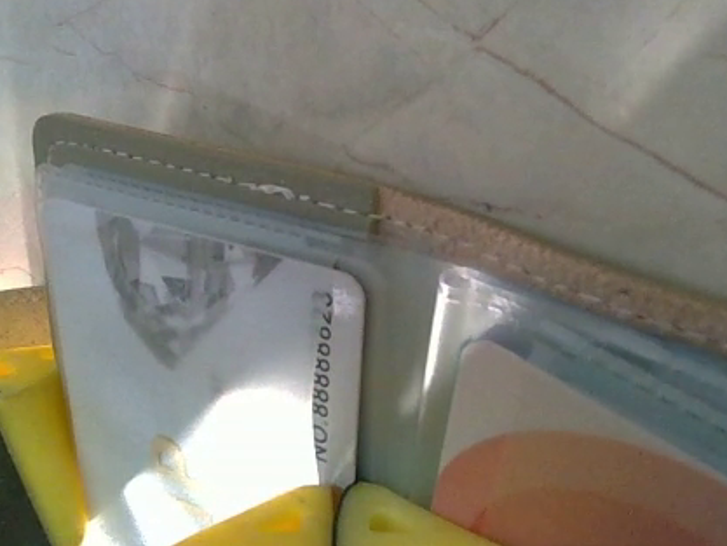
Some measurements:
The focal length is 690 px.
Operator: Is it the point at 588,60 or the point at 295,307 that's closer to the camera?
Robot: The point at 588,60
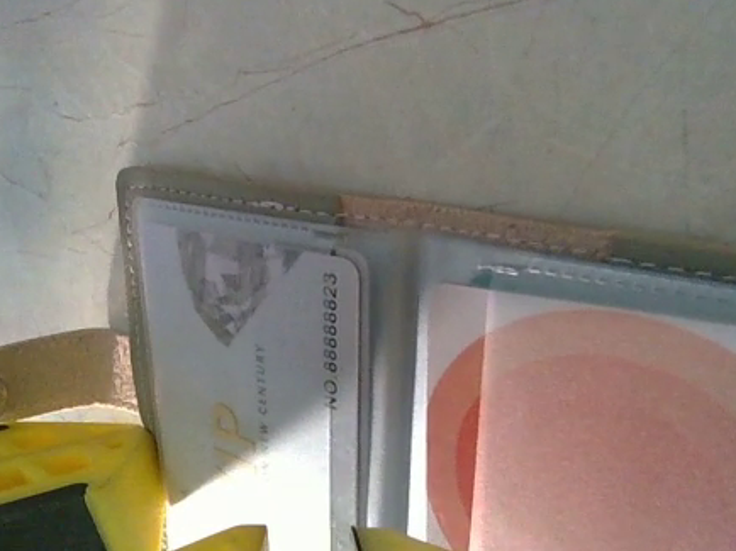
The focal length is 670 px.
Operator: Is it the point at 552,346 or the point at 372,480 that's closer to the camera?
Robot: The point at 552,346
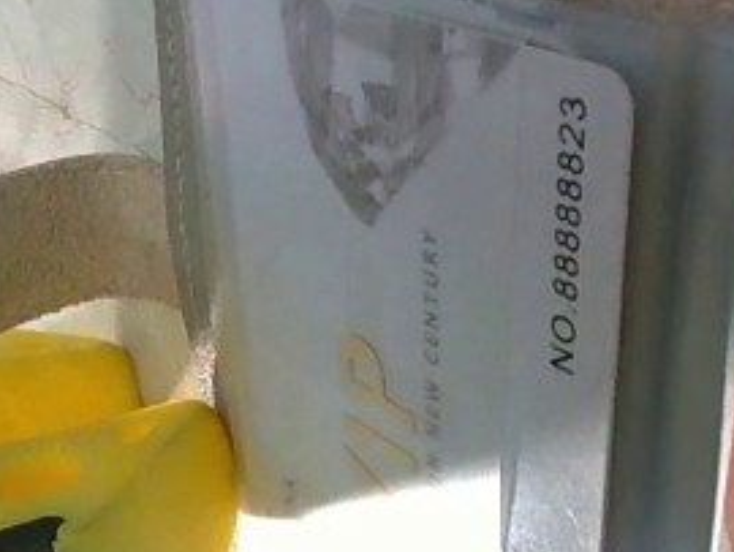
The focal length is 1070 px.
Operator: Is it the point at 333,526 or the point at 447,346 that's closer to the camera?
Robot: The point at 447,346
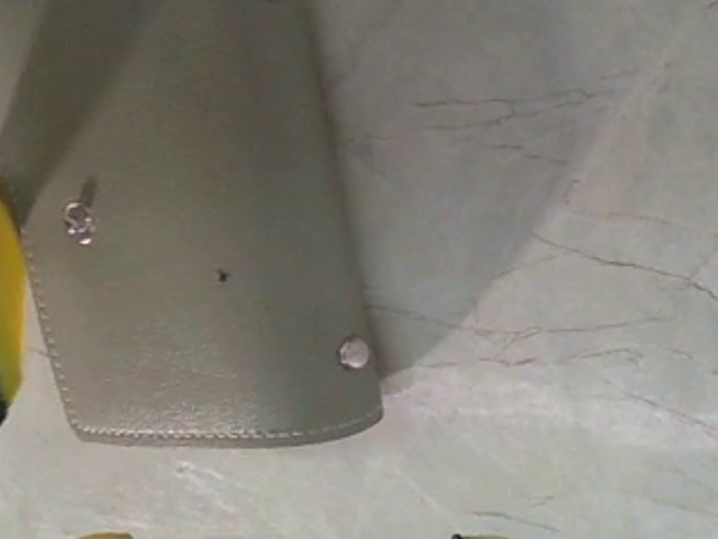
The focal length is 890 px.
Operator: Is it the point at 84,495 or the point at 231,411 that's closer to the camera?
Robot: The point at 231,411
